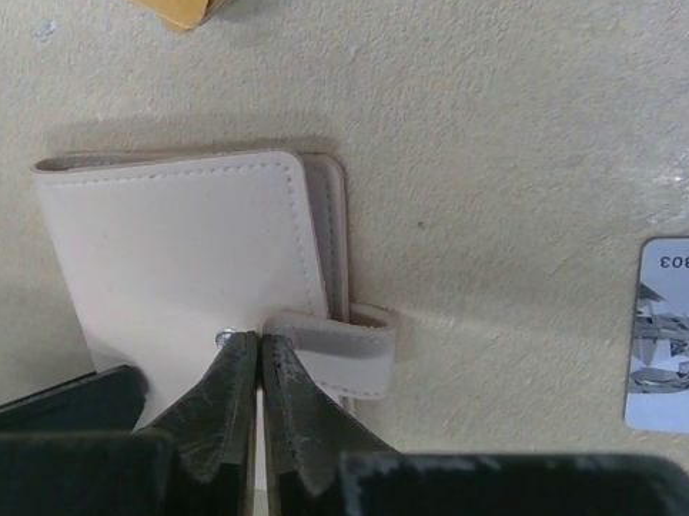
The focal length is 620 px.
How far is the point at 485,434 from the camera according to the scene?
17.7cm

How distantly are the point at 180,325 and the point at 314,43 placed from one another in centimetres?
8.2

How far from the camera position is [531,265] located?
14.9cm

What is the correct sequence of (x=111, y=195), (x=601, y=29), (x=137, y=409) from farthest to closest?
(x=137, y=409), (x=111, y=195), (x=601, y=29)

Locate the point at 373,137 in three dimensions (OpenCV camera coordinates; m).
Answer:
(0.006, -0.027, 0.140)

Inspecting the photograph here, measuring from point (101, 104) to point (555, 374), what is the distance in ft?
0.43

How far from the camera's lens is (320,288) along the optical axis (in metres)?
0.15

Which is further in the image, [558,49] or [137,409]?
[137,409]

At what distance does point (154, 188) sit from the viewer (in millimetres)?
146

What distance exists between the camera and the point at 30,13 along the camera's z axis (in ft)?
0.46

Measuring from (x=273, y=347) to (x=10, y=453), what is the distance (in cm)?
9.7

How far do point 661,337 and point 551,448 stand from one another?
0.147ft

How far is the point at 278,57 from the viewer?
0.442 feet

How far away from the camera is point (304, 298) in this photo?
0.15m

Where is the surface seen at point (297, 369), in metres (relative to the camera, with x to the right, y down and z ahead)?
(-0.009, 0.021, 0.114)

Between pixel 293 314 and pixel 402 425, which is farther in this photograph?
pixel 402 425

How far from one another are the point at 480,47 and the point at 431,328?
7.1 centimetres

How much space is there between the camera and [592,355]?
15.8 centimetres

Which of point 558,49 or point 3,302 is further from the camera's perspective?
point 3,302

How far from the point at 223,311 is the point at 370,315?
3.8cm

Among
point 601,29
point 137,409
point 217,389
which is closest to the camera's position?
point 217,389

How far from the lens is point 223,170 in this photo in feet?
0.46

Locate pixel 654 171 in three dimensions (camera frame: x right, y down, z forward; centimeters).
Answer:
(6.2, -1.8, 13.3)
